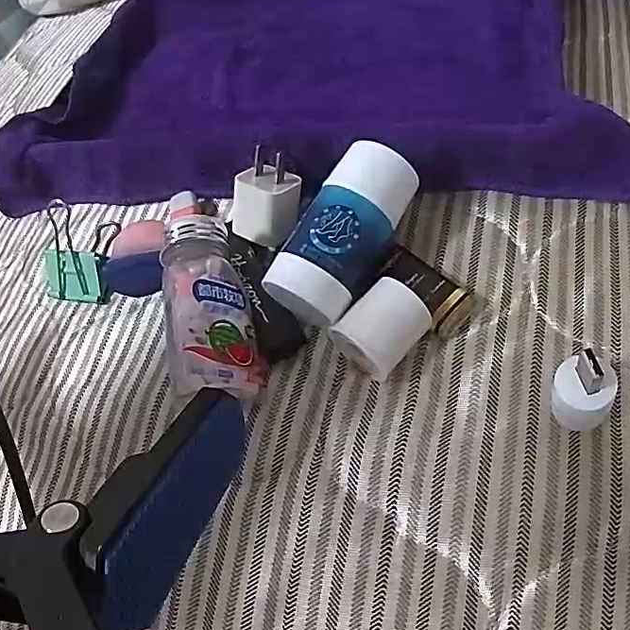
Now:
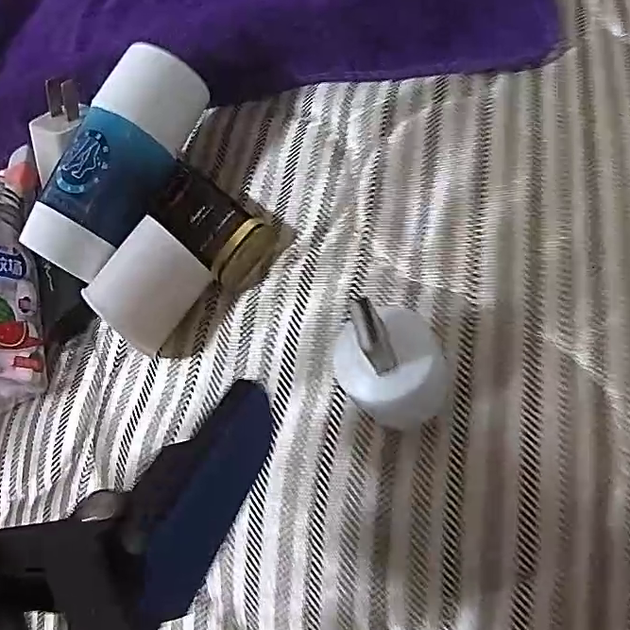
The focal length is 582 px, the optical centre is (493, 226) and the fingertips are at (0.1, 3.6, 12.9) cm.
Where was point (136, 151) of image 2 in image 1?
[377, 227]
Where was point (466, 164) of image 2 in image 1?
[604, 266]
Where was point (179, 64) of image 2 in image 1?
[407, 165]
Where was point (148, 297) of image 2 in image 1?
[401, 339]
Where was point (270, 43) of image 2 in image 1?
[462, 158]
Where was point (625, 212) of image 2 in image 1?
out of view
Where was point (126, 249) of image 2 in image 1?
[372, 300]
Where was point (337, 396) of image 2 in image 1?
[533, 412]
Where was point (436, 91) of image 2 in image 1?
[579, 210]
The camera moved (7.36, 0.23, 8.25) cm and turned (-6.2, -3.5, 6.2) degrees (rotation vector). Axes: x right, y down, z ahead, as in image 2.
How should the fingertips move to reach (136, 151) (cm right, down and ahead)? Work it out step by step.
In image 1: (377, 227)
Lens distortion: too large to triangulate
Estimated depth ~ 15.1 cm
Right of the camera ~ -10.8 cm
Down from the camera ~ -2.3 cm
Offset = (right, down, depth) - fingertips = (-10.8, -2.3, 15.1) - (0.1, 3.6, 12.9) = (-10.9, -5.9, 2.2) cm
Between the fingers? no
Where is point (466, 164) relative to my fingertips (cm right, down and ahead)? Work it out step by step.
In image 1: (604, 266)
Lens distortion: small
With the camera's turn undone = (604, 266) rotated by (6.2, 3.5, -6.2) degrees = (642, 189)
Parallax in x = 642 - 466 = 176 px
Pixels from centre = 642 - 493 = 149 px
Depth = (focal length * move right - pixels from centre * move ahead) / parallax = (582 * 7.36 - 149 * 8.25) / 176 = (4283.52 - 1229.25) / 176 = 3054.27 / 176 = 17.4 cm
Right of the camera = (x - centre x) * depth / focal length = (466 - 493) * 17.4 / 582 = -0.8 cm
Down from the camera = (y - centre y) * depth / focal length = (164 - 226) * 17.4 / 582 = -1.9 cm
Offset = (right, down, depth) - fingertips = (-0.8, -1.9, 17.4) - (0.1, 3.6, 12.9) = (-0.9, -5.5, 4.5) cm
Between the fingers? no
